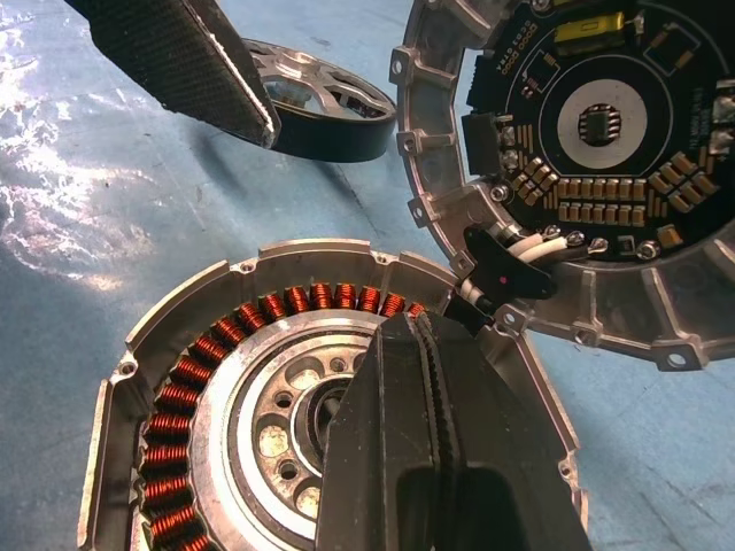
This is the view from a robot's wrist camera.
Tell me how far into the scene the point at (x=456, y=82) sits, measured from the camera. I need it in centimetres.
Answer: Somewhere near 10 cm.
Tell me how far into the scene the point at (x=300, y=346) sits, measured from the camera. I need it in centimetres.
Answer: Somewhere near 10 cm.
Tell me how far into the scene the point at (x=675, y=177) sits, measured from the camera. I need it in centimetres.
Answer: Somewhere near 7 cm.
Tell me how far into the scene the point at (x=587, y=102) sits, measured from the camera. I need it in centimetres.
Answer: Somewhere near 8 cm.
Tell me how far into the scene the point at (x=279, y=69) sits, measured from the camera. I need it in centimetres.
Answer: Somewhere near 17 cm.
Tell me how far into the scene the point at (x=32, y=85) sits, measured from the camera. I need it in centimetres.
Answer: Somewhere near 19 cm.
